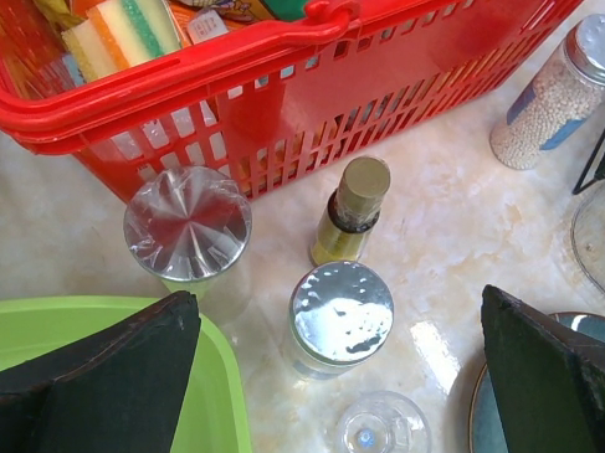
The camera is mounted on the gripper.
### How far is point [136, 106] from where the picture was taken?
0.204 m

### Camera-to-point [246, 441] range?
0.299 m

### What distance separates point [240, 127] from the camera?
0.295 m

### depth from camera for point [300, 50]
0.228 m

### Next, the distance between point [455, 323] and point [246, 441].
0.212 m

